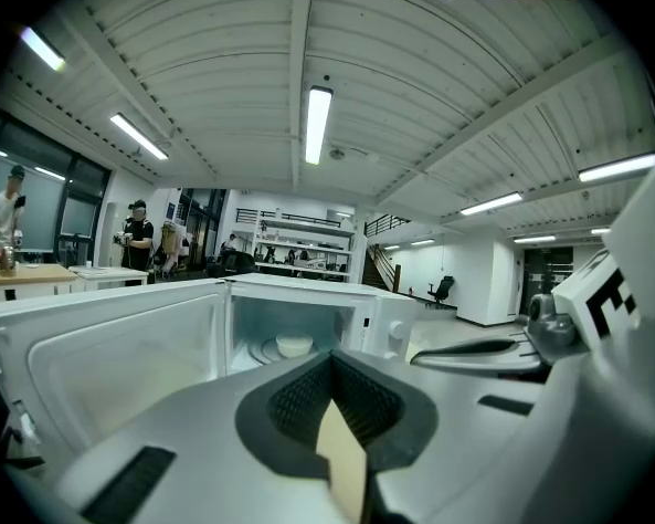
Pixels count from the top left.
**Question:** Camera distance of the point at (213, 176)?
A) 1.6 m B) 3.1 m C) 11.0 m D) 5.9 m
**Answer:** B) 3.1 m

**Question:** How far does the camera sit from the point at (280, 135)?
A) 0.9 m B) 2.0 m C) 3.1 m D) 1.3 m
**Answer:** B) 2.0 m

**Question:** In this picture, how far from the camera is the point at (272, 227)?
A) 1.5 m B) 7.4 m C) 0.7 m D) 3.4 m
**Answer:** D) 3.4 m

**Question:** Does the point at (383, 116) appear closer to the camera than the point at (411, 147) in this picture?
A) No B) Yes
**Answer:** B) Yes

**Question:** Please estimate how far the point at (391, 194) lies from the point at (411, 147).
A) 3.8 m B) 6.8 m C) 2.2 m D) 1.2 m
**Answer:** D) 1.2 m

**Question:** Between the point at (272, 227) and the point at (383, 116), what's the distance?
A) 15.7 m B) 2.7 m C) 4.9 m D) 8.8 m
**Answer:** B) 2.7 m

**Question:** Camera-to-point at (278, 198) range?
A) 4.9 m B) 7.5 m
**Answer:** A) 4.9 m

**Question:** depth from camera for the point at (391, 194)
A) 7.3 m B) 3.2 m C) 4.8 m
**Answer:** B) 3.2 m

